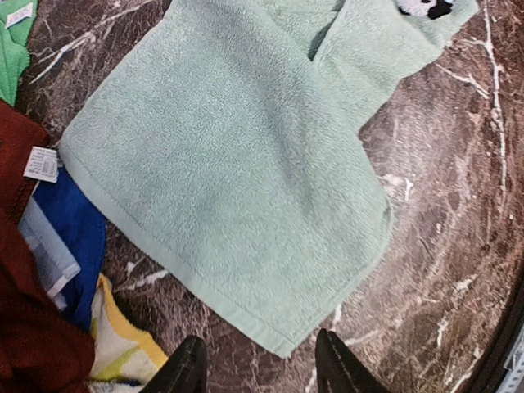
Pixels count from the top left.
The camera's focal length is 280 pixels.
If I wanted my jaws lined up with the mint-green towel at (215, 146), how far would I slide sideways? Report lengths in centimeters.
left 3.1 centimeters

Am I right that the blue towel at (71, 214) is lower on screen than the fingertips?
no

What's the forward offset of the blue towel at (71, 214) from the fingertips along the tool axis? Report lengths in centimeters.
about 10.0 centimeters

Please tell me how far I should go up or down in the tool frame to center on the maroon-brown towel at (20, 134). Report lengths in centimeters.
up 6.5 centimeters

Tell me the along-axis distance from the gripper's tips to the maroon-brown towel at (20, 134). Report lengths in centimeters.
about 10.9 centimeters

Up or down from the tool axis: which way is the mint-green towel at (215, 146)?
up

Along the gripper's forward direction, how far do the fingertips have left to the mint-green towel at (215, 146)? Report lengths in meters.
about 0.133 meters

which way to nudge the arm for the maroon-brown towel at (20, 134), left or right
left

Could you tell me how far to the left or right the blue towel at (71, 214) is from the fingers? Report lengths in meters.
left 0.144 meters

